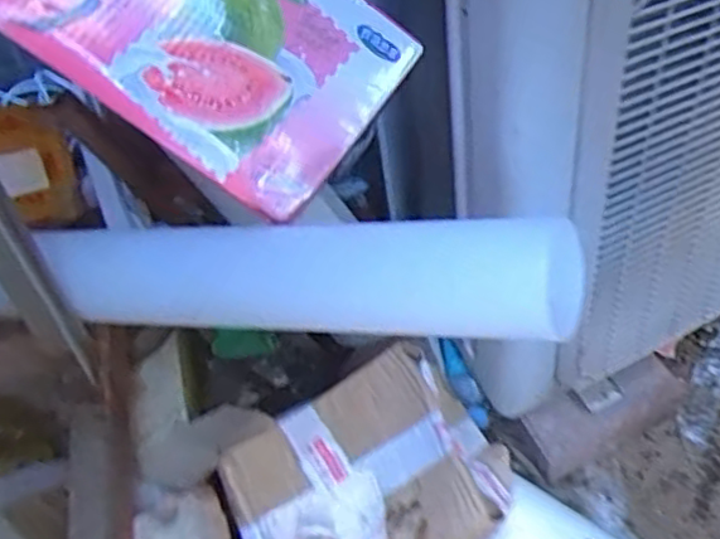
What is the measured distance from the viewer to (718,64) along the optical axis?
1.879 feet

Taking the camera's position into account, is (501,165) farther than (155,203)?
No

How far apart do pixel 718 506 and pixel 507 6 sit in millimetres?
683

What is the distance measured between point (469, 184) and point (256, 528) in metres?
0.369

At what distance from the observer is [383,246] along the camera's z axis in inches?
22.20

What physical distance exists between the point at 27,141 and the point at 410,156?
0.384 meters

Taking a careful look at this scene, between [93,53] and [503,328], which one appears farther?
[93,53]

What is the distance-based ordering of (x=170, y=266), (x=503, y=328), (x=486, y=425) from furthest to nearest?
(x=486, y=425), (x=170, y=266), (x=503, y=328)

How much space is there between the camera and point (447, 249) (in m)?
0.538

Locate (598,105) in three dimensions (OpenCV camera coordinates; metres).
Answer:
(0.187, -0.129, 0.561)

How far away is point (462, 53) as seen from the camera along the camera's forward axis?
589 millimetres

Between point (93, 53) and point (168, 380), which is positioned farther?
point (168, 380)

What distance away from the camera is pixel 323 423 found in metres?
0.782

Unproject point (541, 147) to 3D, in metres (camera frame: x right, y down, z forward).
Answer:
(0.144, -0.097, 0.577)

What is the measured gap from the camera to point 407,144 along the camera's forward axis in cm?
86.1

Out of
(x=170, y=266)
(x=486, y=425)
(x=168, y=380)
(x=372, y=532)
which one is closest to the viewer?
(x=170, y=266)

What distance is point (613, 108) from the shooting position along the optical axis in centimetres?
55.7

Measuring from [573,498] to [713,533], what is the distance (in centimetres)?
16.5

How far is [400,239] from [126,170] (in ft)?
1.407

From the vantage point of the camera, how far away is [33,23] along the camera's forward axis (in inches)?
21.95

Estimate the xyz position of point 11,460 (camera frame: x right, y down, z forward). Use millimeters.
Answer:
(-426, 235, 1062)

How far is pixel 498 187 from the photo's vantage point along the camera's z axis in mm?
633

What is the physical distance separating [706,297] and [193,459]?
0.591 metres
